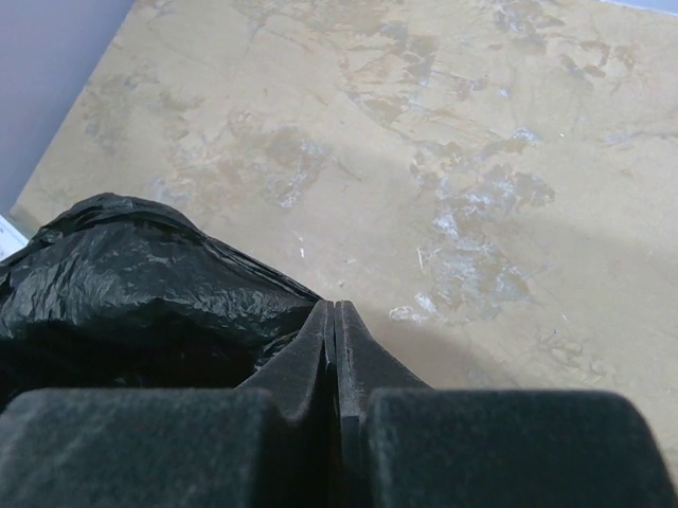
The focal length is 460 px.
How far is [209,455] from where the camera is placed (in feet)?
0.103

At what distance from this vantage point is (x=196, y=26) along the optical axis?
57.6 cm

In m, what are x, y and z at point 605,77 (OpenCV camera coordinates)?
(0.225, -0.149, 0.387)

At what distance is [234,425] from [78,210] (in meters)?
0.218

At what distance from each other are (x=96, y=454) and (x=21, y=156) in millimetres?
733

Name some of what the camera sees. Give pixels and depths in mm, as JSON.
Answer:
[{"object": "bag", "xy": [116, 286], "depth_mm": 173}]

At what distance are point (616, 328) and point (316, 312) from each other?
302mm

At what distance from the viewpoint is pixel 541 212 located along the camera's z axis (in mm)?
378

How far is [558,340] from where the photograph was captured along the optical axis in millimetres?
350

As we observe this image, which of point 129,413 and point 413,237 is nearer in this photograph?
point 129,413

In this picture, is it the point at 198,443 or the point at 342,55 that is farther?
the point at 342,55

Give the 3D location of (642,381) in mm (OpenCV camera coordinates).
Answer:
(218, 92, 325)

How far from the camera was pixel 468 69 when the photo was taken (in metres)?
0.433

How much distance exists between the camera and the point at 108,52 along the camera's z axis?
62.4 centimetres

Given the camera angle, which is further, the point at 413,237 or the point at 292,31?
the point at 292,31

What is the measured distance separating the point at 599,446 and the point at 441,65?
0.463m

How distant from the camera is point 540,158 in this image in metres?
0.389

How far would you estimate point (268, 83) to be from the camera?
20.14 inches
